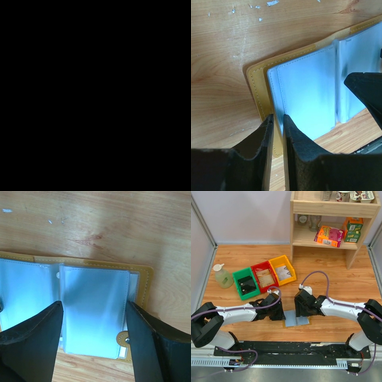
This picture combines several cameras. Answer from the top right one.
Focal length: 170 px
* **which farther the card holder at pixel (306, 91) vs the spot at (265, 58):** The card holder at pixel (306, 91)
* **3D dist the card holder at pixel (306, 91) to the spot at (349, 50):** 2.2 in
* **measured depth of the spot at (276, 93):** 5.4 in
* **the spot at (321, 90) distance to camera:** 6.4 in
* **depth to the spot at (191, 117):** 4.6 in
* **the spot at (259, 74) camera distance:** 5.1 in
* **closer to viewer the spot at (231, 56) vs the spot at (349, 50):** The spot at (231, 56)
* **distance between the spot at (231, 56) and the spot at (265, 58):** 1.0 in
